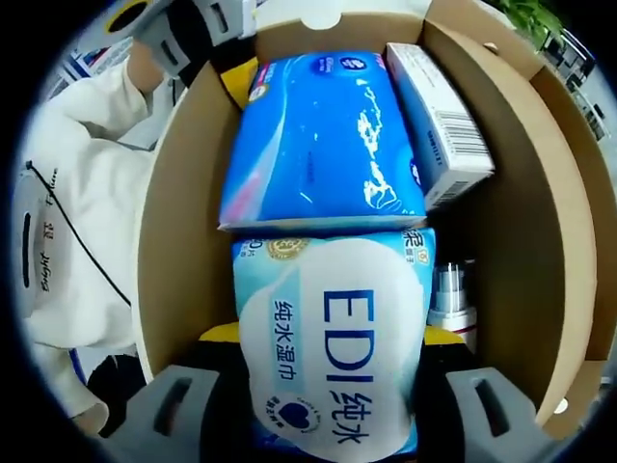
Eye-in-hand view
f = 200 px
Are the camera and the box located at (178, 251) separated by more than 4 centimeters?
Yes.
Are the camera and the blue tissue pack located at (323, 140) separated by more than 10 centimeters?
No.
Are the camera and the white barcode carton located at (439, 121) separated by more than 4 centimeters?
Yes.
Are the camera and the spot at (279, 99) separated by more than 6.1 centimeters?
Yes.
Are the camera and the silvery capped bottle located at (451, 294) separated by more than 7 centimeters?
Yes.
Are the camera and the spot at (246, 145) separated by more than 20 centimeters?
No.
